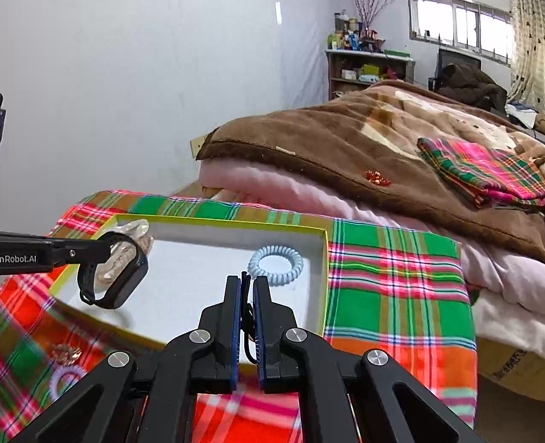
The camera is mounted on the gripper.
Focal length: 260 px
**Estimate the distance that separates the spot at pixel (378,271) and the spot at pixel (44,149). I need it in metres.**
Close to 1.024 metres.

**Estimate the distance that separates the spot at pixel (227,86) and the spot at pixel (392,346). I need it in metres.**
Close to 1.362 metres.

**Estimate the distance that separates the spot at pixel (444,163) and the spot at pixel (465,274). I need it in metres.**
Close to 0.279 metres.

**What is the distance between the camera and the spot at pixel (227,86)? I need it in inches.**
It's roughly 48.5 inches from the lens.

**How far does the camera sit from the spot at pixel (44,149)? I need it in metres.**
0.631 metres from the camera.

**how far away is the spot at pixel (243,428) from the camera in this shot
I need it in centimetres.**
Looks like 14.6 centimetres.

